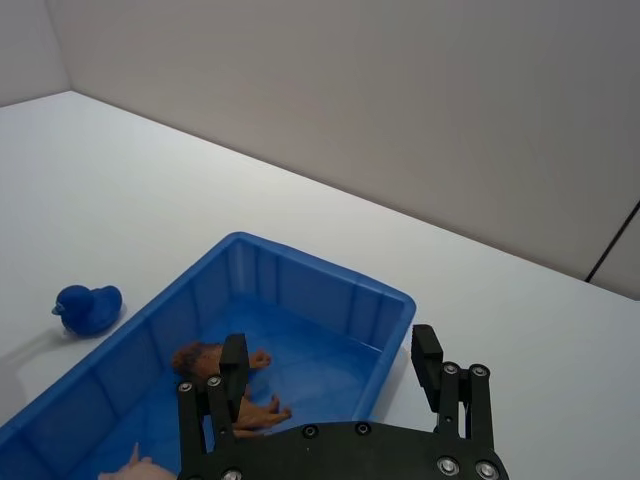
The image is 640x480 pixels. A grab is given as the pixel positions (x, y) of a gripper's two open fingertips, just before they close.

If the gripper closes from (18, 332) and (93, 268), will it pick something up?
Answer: No

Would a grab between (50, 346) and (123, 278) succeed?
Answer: Yes

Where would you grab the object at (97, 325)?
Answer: [[49, 329], [129, 293]]

